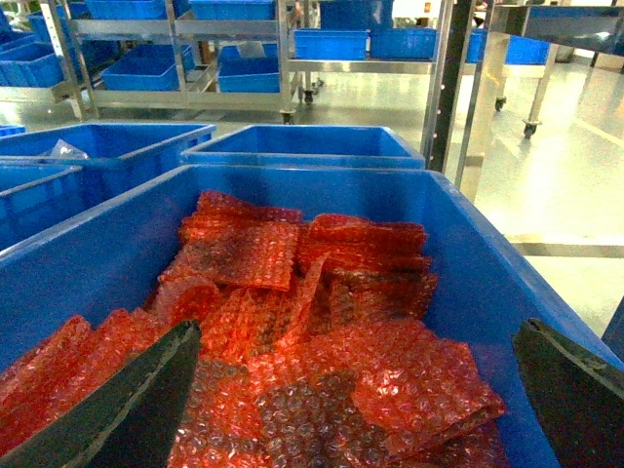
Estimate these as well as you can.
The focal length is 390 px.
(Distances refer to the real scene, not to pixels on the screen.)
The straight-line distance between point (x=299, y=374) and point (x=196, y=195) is 35 cm.
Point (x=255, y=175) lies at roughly 53 cm from the camera.
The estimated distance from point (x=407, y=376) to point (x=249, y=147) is 74 cm.
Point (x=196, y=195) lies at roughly 54 cm from the camera.
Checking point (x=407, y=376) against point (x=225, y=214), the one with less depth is point (x=407, y=376).
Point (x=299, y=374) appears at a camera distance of 26 cm.
